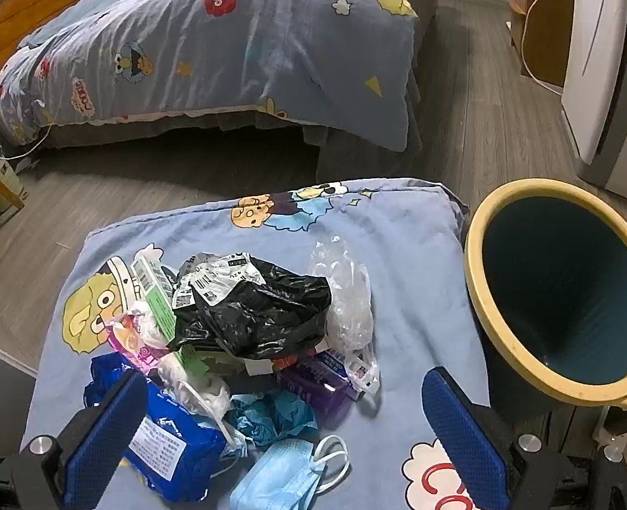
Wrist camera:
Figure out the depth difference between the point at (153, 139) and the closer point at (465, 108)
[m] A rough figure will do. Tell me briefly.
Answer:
Around 0.16 metres, I think.
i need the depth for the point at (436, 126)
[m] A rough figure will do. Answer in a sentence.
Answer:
I'd say 0.86 metres.
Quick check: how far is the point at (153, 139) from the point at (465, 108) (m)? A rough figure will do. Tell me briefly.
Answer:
Straight line: 1.05 metres.
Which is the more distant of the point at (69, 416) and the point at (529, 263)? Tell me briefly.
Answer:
Probably the point at (529, 263).
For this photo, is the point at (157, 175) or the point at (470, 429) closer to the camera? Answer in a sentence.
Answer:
That's the point at (470, 429).
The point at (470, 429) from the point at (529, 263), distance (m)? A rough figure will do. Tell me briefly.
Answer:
Close to 0.43 metres.
